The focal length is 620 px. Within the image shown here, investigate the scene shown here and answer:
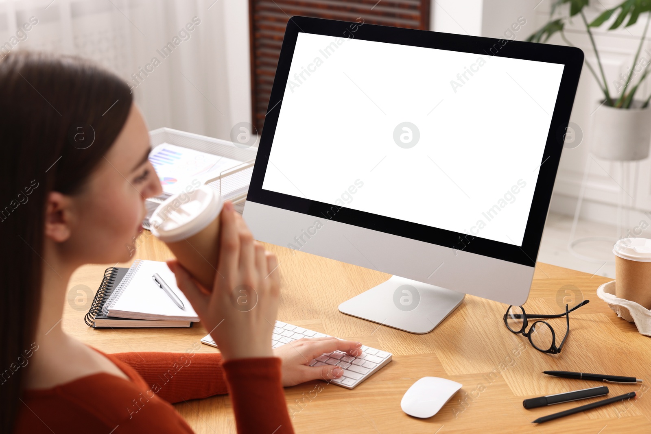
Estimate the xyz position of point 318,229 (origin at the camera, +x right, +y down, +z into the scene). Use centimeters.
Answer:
(-1, 2, 115)

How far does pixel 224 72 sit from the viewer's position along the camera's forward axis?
11.4 ft

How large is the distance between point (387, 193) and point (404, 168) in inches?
2.0

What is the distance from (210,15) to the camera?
3307 mm

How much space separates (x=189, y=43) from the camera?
10.5 feet

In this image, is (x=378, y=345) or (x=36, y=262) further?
(x=378, y=345)

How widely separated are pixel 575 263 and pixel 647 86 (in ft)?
2.91

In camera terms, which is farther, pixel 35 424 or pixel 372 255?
pixel 372 255

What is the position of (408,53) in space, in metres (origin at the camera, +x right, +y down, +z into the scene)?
(0.14, -0.28, 1.08)

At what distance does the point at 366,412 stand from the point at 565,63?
600 millimetres

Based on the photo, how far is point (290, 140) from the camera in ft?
3.88

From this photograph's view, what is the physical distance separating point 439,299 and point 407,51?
456mm

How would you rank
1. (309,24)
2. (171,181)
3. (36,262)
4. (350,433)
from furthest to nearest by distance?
(171,181) → (309,24) → (350,433) → (36,262)

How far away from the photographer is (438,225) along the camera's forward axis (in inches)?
40.8

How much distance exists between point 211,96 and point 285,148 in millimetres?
2345

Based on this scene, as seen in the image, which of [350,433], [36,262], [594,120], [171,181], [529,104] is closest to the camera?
[36,262]

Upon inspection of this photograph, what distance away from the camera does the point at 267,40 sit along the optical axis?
335 cm

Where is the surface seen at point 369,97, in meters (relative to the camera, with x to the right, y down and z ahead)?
(0.08, -0.21, 1.11)

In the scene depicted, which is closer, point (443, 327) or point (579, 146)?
point (443, 327)

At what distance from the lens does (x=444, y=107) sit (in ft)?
3.43

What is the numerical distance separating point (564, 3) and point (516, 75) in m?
1.95

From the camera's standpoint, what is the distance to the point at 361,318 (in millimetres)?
1115

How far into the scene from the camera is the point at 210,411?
887 mm
